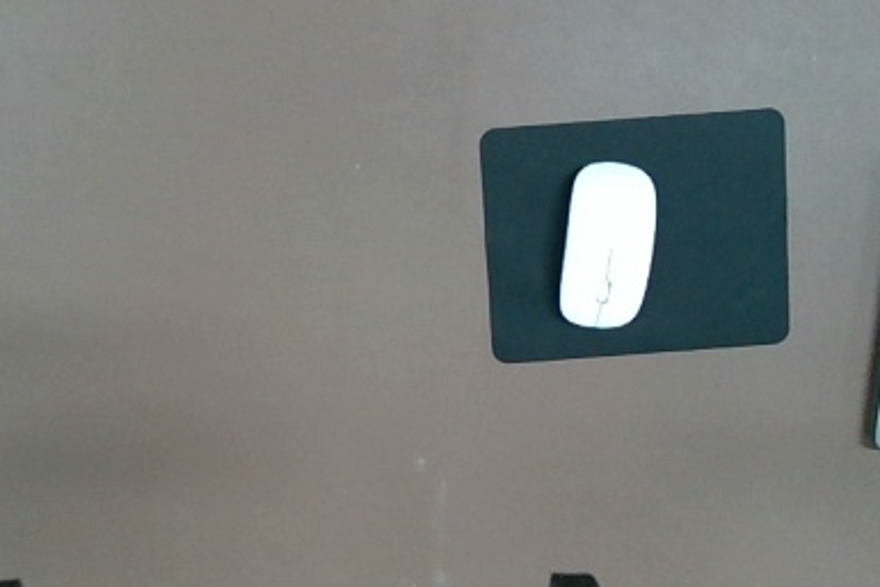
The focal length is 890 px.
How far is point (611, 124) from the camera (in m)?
0.601
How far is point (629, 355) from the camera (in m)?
0.619
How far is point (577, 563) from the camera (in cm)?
63.6
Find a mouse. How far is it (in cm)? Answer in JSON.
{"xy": [611, 243], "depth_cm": 59.0}
